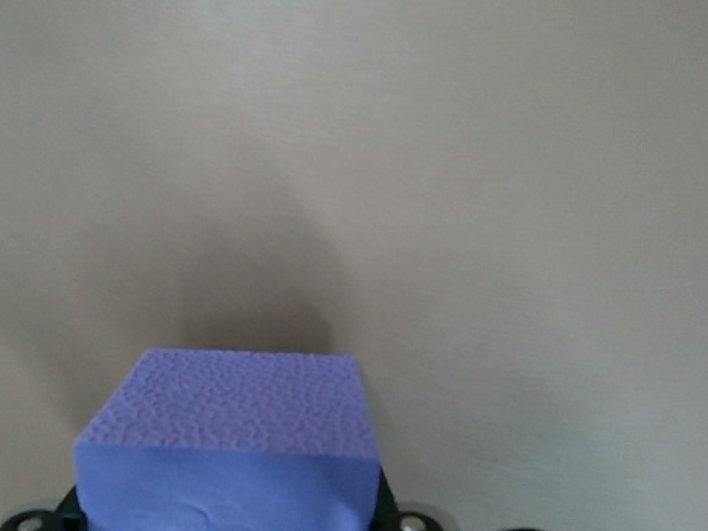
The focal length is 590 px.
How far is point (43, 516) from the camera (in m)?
0.116
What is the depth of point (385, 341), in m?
0.181
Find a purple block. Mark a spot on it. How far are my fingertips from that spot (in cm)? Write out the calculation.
Where the fingertips would meet: at (238, 491), depth: about 16.4 cm
Purple block: at (229, 466), depth: about 11.5 cm
Forward = object depth - fingertip depth = 11.5 - 16.4 = -4.9 cm
Right of the fingertips: about 0.1 cm
Down from the fingertips: about -2.4 cm
Distance = sqrt(forward^2 + right^2 + down^2) = sqrt((-4.9)^2 + 0.1^2 + (-2.4)^2) = 5.5 cm
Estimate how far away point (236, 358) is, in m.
0.161
